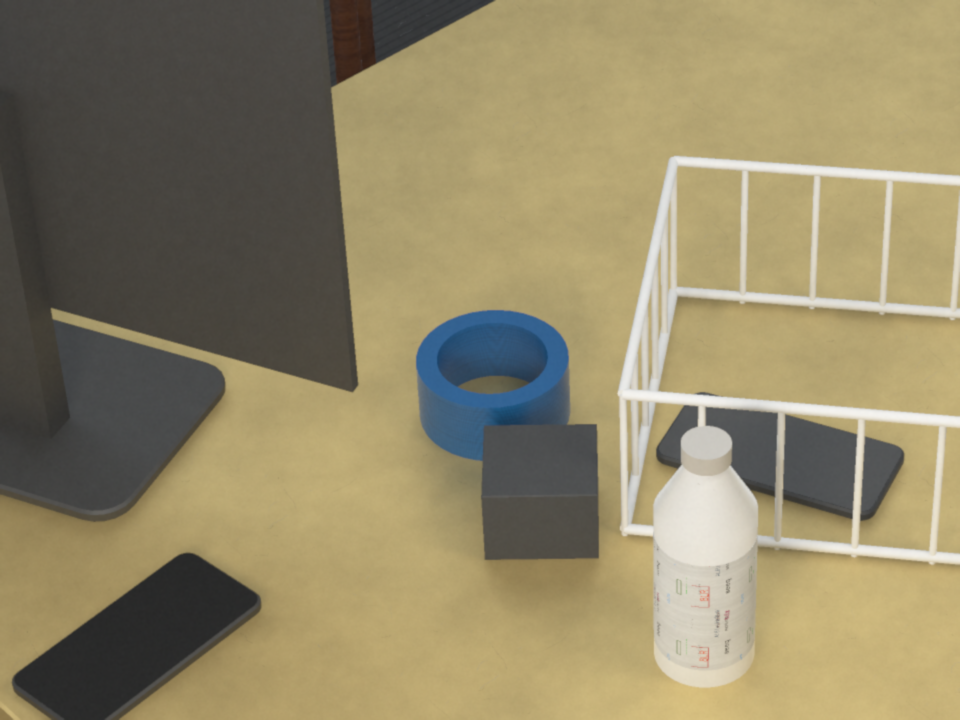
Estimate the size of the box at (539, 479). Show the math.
Real span ≈ 8.8 cm
Edge pixels: (539, 425), (540, 558)
Span in the image = sqrt((540 - 539)^2 + (558 - 425)^2) = 133 px
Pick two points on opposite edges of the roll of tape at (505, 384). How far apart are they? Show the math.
Real span ≈ 10.2 cm
Edge pixels: (418, 388), (569, 382)
Span in the image = sqrt((569 - 418)^2 + (388 - 382)^2) = 151 px
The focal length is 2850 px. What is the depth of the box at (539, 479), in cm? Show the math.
Depth = focal length * real span / span in the image = 2850 * 8.8 / 133 = 188.6 cm
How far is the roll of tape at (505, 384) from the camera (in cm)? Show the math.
Depth = focal length * real span / span in the image = 2850 * 10.2 / 151 = 192.5 cm
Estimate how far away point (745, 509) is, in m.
1.692
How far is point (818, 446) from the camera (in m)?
1.917
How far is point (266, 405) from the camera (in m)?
1.988
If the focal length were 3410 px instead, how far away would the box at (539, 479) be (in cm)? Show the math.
Depth = focal length * real span / span in the image = 3410 * 8.8 / 133 = 225.6 cm
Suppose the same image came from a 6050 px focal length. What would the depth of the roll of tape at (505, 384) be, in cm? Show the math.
Depth = focal length * real span / span in the image = 6050 * 10.2 / 151 = 408.7 cm
